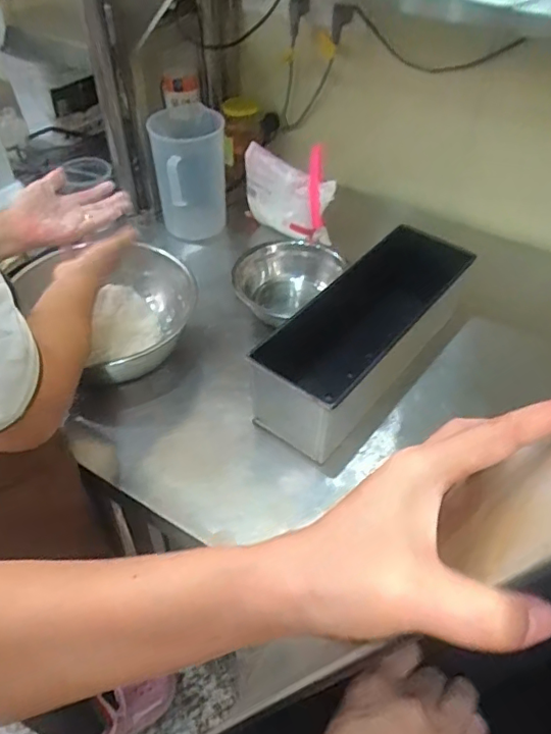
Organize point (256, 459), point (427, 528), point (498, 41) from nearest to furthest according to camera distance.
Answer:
point (427, 528) < point (256, 459) < point (498, 41)

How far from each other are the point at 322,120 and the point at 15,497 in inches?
36.40

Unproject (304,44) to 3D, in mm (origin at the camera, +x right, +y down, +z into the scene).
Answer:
(55, -614, 1087)

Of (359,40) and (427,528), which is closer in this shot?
(427,528)

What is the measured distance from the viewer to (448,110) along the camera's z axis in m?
1.071

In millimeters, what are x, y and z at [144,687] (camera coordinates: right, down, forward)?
(-274, 670, 1194)

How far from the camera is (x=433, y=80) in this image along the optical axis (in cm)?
104.1

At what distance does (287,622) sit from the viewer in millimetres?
237

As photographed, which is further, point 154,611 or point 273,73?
point 273,73

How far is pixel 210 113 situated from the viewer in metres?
1.074

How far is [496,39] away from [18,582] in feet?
3.485

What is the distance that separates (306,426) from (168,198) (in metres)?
0.512

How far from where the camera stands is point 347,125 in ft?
3.762

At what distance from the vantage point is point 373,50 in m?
1.022

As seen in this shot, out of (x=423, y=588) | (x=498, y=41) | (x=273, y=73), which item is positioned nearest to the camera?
(x=423, y=588)

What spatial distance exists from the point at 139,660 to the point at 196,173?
889mm

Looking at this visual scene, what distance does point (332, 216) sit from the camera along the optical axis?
49.61 inches

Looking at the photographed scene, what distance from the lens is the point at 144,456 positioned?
77.4 cm

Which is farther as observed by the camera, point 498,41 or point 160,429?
point 498,41

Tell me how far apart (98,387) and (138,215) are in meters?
0.506

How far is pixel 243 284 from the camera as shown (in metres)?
0.977

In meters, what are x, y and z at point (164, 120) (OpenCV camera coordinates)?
(-0.211, -0.470, 1.092)

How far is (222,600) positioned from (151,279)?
0.768 m
